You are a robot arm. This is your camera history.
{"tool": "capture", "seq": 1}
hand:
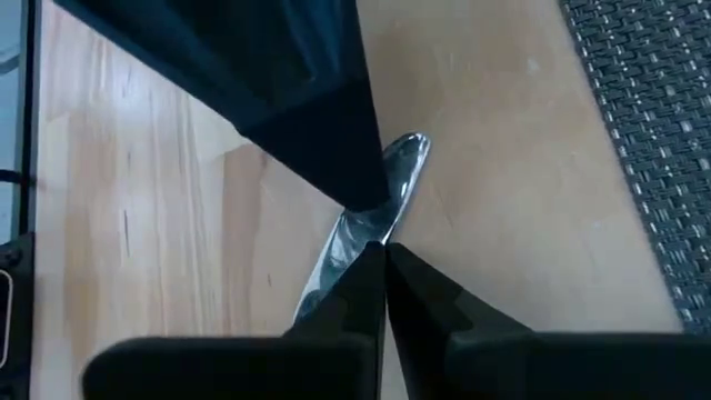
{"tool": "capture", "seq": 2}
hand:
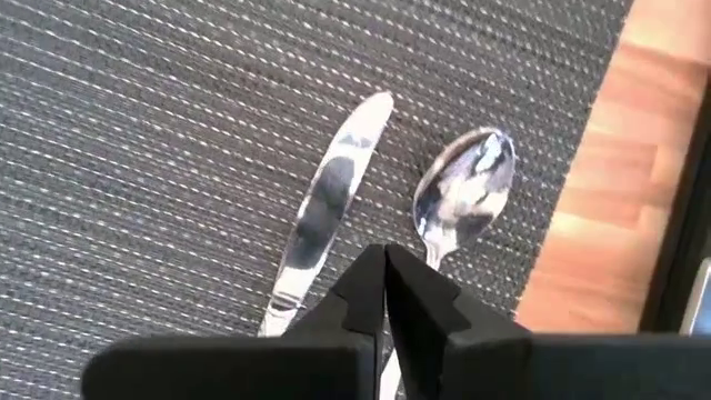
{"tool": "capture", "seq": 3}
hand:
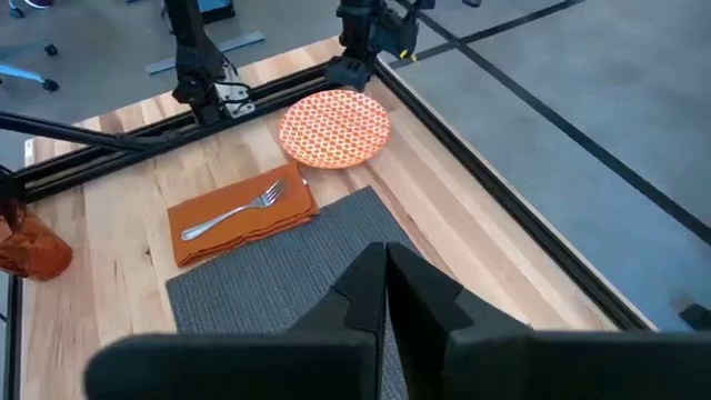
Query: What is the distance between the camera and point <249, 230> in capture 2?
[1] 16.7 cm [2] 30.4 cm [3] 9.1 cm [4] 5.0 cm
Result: 1
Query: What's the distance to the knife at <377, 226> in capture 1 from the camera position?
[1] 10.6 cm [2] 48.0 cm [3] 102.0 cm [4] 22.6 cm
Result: 1
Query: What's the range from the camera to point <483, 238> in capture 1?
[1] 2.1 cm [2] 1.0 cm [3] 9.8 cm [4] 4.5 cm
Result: 3
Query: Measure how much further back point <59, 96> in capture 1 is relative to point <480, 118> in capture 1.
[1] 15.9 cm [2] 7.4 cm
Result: 2
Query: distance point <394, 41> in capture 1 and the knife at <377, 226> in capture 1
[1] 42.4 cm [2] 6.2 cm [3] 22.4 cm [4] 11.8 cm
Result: 2
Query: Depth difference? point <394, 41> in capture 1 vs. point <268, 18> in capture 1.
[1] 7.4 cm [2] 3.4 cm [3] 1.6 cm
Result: 1
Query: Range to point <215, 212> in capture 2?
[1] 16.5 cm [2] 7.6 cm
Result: 1
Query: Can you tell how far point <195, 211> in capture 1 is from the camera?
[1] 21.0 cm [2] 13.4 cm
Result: 2
